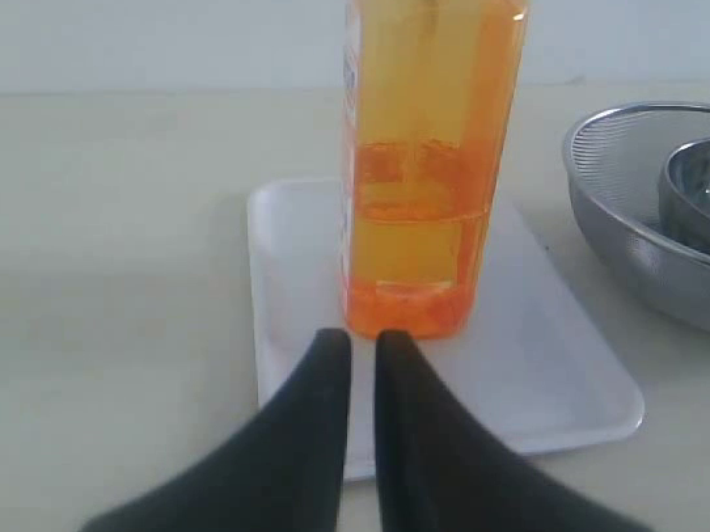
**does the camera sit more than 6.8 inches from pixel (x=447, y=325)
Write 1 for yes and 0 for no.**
1

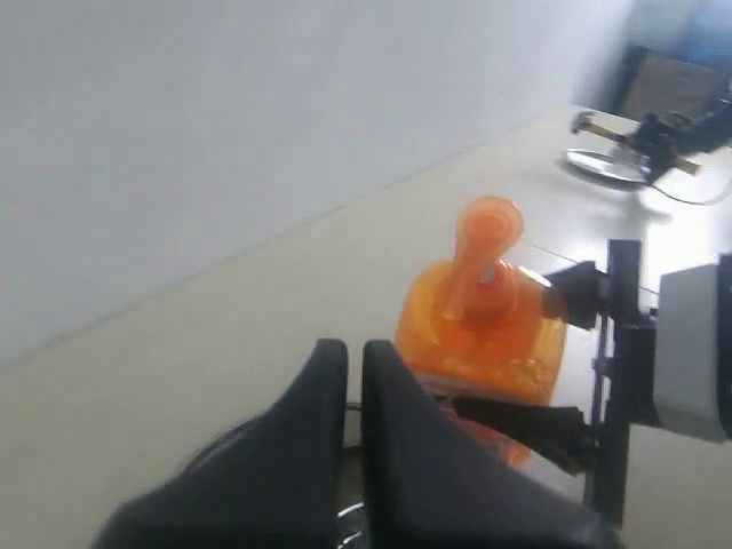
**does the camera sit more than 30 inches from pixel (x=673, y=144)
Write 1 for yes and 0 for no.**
1

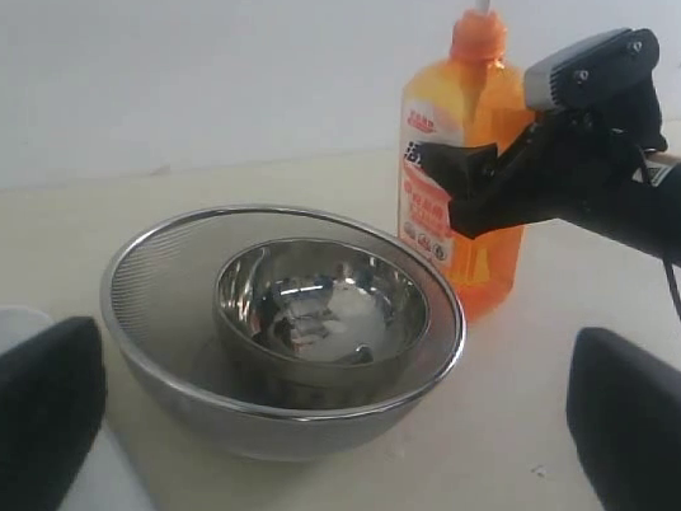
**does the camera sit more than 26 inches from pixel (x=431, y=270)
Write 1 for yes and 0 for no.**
0

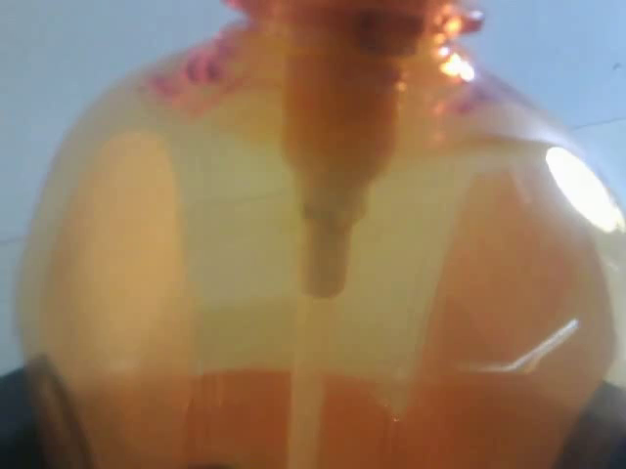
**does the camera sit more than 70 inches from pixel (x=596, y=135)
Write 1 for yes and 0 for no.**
0

